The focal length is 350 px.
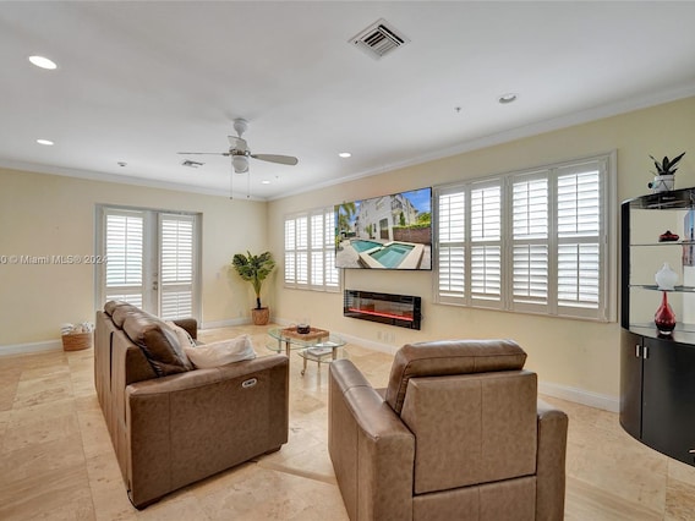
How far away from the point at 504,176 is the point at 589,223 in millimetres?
975

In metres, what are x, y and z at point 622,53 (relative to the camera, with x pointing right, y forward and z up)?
(1.87, 2.44, 1.42)

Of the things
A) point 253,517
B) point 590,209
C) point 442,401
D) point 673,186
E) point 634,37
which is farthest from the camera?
point 590,209

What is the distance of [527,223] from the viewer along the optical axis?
374 centimetres

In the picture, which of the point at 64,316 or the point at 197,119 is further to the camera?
the point at 64,316

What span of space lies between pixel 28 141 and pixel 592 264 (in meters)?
6.26

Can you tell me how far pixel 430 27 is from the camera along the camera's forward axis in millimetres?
2170

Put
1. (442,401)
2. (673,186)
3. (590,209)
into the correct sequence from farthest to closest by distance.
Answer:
(590,209) > (673,186) > (442,401)

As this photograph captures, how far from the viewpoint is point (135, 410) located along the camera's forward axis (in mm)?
1847

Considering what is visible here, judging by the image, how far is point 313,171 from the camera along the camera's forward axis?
5.57 meters

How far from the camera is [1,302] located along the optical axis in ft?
15.9

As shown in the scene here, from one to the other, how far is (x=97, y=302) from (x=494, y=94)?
625 centimetres

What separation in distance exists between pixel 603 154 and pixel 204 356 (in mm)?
3774

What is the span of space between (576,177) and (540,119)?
2.26ft

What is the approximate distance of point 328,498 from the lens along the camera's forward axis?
6.64 feet

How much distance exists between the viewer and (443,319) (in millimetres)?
4509

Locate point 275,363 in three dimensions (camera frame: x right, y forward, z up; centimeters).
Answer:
(-49, 241, -71)

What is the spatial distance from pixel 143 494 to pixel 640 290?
156 inches

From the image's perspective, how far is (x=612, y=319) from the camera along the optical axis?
3225 mm

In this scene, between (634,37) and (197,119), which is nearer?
(634,37)

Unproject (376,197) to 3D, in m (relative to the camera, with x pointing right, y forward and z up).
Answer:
(0.43, 5.32, 0.95)

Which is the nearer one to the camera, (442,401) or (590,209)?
(442,401)

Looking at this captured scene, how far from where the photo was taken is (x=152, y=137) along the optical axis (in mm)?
4016
